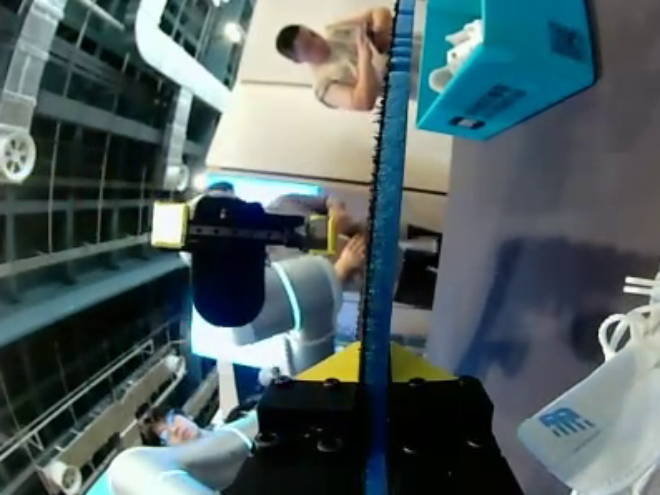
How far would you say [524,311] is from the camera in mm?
414

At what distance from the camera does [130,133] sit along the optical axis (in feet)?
15.22

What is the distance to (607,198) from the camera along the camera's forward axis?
0.26 metres

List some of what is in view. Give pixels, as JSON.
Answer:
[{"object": "insole", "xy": [383, 240]}]

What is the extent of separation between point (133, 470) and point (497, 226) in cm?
68.6

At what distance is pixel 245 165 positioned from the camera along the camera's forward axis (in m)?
1.91

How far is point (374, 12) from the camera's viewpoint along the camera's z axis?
1331 mm

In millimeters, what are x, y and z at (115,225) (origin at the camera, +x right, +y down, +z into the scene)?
(-3635, -287, 5101)

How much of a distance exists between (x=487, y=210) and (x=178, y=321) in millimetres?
6897

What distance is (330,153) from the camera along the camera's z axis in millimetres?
1928

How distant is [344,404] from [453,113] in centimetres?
51.7

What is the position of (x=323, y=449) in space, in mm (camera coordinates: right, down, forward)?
(-3, 46, 71)

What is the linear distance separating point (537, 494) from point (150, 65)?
5.34 m

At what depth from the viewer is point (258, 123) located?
1.98m

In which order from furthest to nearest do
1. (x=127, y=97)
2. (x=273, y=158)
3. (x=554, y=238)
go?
1. (x=127, y=97)
2. (x=273, y=158)
3. (x=554, y=238)

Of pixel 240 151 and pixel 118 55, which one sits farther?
pixel 118 55

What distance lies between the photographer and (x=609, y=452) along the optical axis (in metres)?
0.08

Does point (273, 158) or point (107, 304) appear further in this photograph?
point (107, 304)
